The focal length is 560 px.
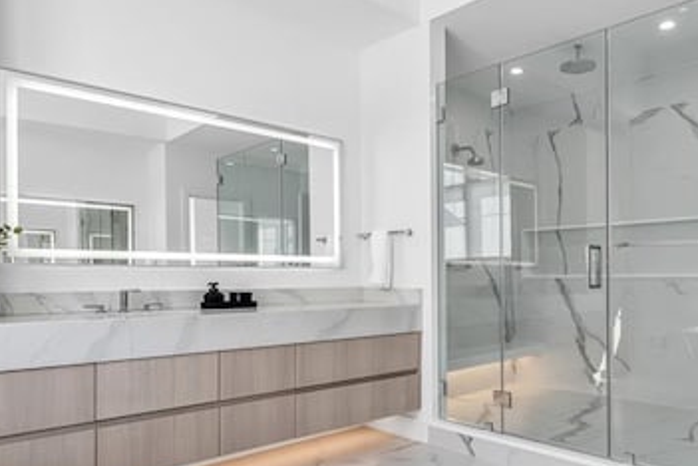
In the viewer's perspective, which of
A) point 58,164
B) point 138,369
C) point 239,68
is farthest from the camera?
point 239,68

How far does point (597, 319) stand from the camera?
2.90 metres

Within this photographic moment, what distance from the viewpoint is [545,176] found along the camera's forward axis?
10.6 feet

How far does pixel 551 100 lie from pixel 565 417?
5.98ft

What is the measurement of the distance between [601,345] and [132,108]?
2.81 metres

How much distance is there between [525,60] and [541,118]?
345mm

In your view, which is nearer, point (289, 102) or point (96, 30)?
point (96, 30)

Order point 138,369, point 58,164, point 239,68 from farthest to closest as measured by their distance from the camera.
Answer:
point 239,68 → point 58,164 → point 138,369

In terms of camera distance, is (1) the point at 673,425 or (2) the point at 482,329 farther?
(2) the point at 482,329

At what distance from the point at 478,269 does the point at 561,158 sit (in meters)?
0.83

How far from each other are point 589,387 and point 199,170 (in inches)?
98.8

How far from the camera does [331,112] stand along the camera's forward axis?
12.7 ft

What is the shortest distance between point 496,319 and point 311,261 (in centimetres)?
124

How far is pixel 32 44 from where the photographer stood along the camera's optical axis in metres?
2.87

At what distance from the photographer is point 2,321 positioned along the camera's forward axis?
7.57 ft

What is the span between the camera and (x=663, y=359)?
9.99ft

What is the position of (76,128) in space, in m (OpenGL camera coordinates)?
(-1.30, 0.49, -2.99)

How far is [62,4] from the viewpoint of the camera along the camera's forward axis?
9.72 feet

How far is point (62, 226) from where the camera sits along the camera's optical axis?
288cm

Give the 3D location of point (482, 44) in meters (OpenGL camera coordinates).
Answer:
(0.97, 1.33, -3.97)

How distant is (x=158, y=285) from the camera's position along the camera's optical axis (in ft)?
10.1

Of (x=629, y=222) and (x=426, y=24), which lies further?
(x=426, y=24)

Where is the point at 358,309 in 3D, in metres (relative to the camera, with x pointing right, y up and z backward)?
(0.07, -0.45, -3.18)
